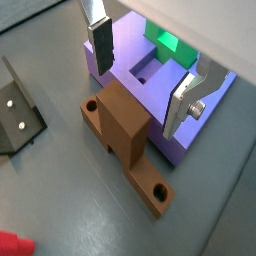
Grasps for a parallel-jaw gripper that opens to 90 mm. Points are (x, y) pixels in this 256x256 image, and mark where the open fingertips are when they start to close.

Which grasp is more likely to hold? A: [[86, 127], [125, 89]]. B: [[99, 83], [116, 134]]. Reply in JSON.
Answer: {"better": "A", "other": "finger_hits_object"}

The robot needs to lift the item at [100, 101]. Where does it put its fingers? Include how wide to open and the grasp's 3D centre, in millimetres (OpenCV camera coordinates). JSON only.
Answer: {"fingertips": [[109, 164], [147, 108]], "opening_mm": 76, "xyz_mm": [6, 6, 194]}

